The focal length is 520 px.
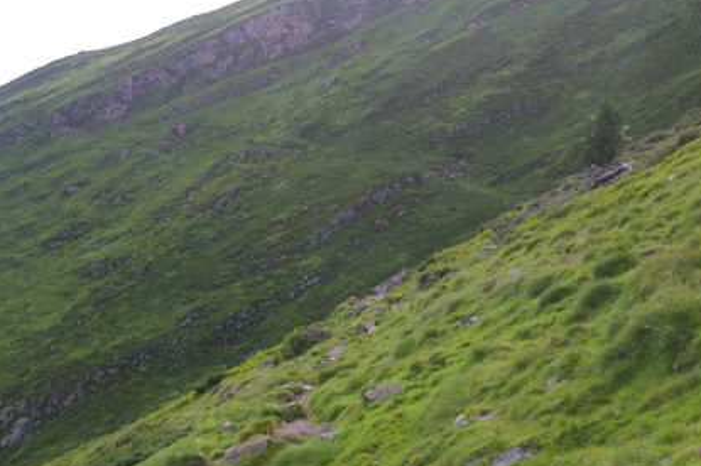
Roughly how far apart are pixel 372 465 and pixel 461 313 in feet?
38.1

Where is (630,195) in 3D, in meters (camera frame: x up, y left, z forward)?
(2.16, -16.61, 31.39)

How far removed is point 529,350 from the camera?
56.3ft

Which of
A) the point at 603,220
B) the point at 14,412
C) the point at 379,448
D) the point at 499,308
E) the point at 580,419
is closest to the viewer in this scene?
the point at 580,419

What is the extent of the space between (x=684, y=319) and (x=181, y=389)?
208 ft

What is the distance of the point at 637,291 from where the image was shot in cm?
1623

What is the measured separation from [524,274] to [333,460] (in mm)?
13286

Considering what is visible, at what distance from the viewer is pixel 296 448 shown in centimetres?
2009

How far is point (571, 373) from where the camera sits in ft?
47.6

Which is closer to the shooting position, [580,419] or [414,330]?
[580,419]

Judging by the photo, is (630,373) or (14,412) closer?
(630,373)

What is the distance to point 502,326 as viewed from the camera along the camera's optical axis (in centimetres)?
2166

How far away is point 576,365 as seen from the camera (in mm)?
14718

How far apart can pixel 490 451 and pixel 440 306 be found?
54.1ft

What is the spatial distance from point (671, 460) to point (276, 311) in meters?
72.0

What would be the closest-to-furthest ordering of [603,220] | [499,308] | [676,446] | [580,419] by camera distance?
[676,446] → [580,419] → [499,308] → [603,220]

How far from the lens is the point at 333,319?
5270 cm

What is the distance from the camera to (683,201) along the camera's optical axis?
77.5 ft

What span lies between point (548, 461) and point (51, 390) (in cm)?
8147

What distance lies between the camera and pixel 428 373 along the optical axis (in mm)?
21688

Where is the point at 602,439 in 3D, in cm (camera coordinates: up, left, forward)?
(-465, -563, 1141)

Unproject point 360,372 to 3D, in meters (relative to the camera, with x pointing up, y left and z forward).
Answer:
(-7.37, -0.53, 26.85)

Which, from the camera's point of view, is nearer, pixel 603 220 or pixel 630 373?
pixel 630 373
